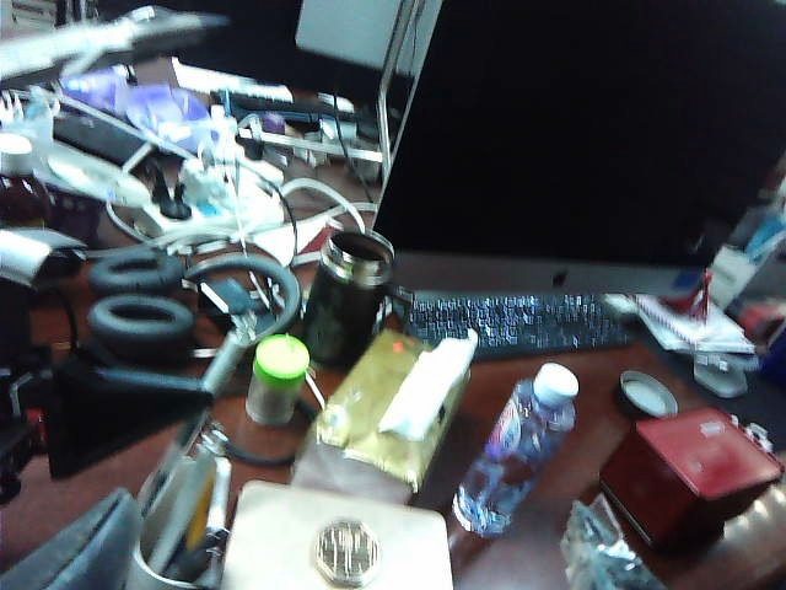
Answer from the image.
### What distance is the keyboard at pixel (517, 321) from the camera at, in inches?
34.4 in

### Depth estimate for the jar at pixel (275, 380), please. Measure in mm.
524 mm

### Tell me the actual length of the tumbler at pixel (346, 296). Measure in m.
0.162 m

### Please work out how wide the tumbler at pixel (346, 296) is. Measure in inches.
3.1 in

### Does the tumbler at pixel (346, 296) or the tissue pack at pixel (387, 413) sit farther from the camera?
The tumbler

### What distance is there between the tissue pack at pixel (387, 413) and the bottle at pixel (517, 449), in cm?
11.6 cm

